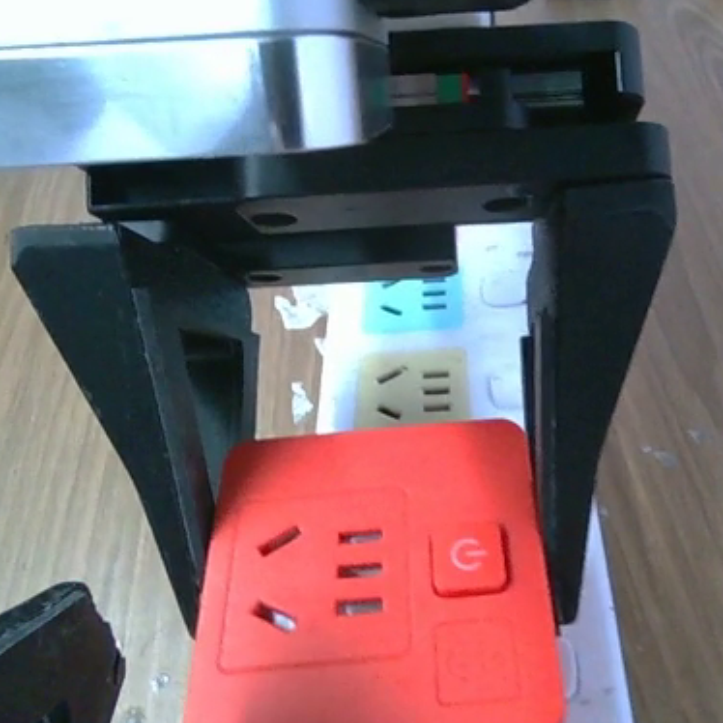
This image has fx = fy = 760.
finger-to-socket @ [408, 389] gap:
5.5 inches
